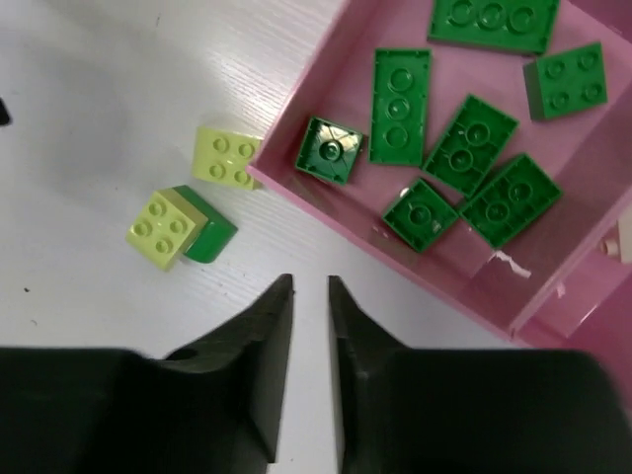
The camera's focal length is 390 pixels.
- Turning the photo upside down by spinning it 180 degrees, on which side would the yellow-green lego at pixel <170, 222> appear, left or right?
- right
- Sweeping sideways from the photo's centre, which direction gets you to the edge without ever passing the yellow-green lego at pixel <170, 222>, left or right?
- right
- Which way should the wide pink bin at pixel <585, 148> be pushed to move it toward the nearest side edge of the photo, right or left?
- right
